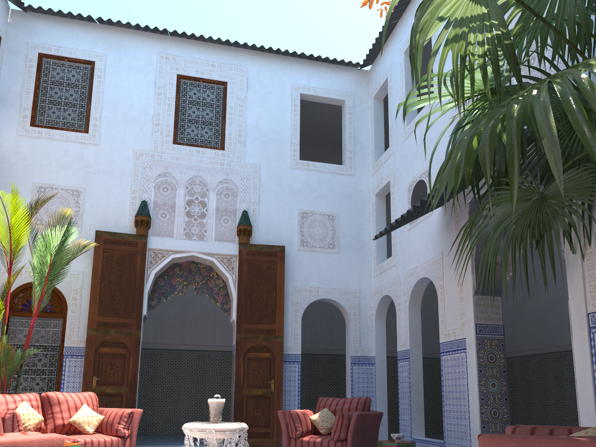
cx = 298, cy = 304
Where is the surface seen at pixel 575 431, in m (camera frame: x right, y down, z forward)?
(1.10, 0.51, 2.02)

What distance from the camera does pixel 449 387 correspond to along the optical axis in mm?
4697

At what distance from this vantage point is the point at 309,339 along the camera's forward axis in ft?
28.7

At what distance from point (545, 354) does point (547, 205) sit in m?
5.78

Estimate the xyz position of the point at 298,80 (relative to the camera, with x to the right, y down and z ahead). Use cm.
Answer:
(0, -306, 697)

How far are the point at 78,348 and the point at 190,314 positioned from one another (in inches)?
108

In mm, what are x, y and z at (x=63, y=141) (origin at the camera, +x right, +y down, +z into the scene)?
(-2785, -1936, 6060)

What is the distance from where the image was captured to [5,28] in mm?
6051

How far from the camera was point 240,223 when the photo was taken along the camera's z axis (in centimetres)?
630

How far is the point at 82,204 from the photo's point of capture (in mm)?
5979

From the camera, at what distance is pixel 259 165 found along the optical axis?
6602mm

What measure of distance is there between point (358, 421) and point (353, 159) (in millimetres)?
3981

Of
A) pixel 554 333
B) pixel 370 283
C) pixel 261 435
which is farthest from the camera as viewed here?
pixel 554 333

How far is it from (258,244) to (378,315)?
1.77m

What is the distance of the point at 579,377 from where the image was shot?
319cm

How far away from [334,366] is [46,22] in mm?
6384

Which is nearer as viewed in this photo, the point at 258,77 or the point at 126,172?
the point at 126,172

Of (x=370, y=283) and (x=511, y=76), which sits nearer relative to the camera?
(x=511, y=76)

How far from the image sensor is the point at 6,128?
19.4ft

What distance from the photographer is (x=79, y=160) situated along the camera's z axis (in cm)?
606

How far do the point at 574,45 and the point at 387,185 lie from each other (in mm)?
3944

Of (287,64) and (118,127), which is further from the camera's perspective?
(287,64)

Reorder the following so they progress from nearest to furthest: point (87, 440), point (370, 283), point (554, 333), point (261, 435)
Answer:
1. point (87, 440)
2. point (261, 435)
3. point (370, 283)
4. point (554, 333)
